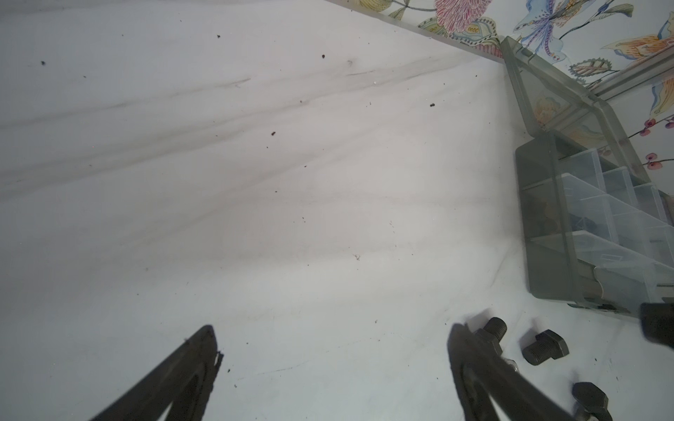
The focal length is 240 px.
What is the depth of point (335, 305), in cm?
19.1
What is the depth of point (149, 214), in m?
0.161
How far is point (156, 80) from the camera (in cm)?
18.4
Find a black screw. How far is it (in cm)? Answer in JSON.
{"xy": [548, 347], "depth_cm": 24.1}
